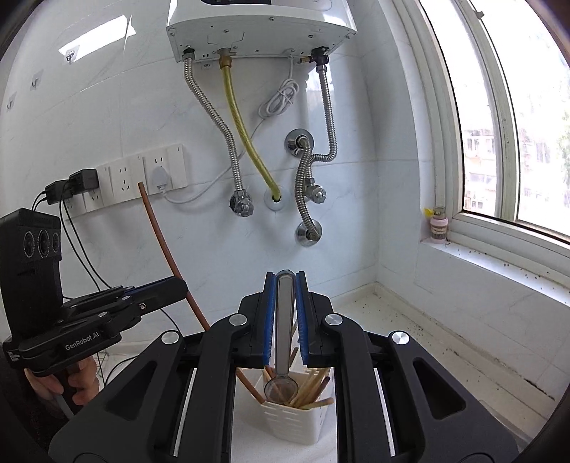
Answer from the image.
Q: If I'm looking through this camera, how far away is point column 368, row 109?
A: I'd say 486 millimetres.
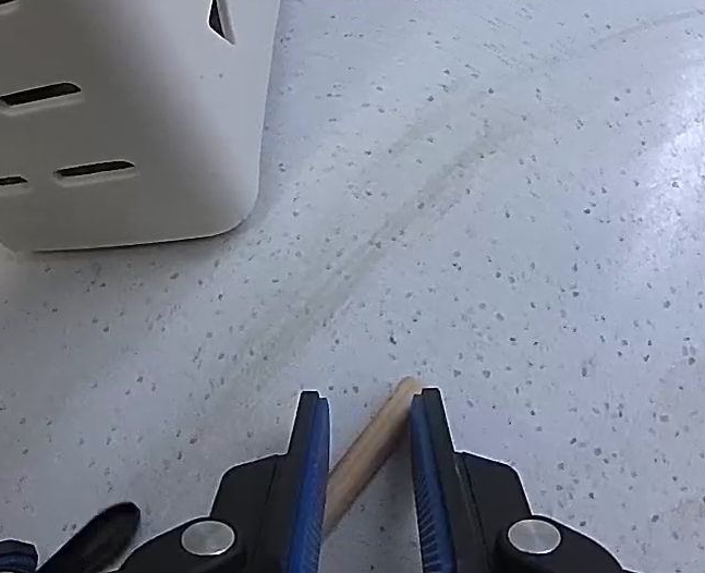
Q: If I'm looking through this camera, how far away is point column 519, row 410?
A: I'd say 129 millimetres.
